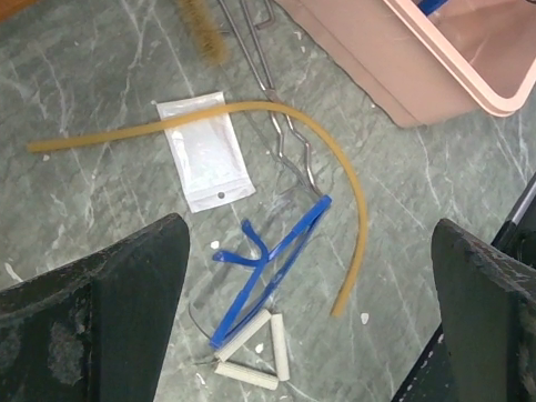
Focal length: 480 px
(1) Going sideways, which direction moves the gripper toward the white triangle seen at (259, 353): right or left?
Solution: left
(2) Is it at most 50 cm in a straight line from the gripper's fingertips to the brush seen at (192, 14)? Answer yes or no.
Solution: yes
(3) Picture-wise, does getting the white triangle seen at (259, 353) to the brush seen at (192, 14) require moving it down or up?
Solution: up
